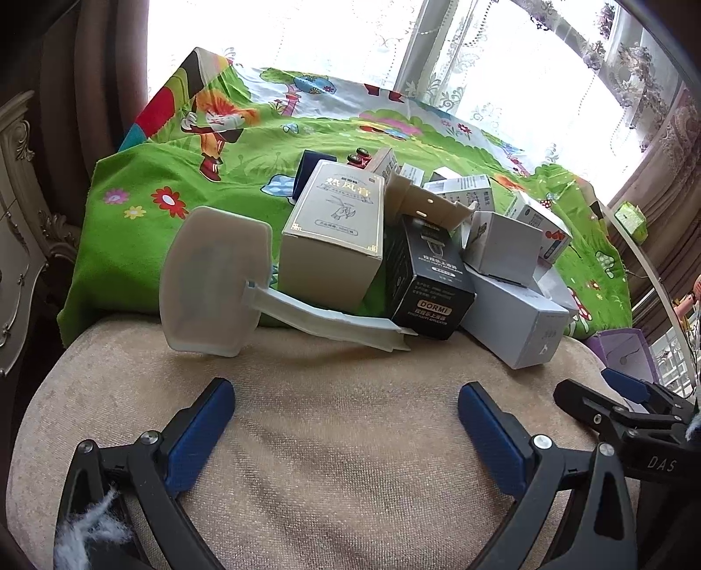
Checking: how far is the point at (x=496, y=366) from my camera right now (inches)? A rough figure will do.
around 5 inches

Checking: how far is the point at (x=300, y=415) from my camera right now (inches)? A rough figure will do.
around 4 inches

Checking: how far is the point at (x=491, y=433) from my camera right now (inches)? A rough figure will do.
around 3 inches

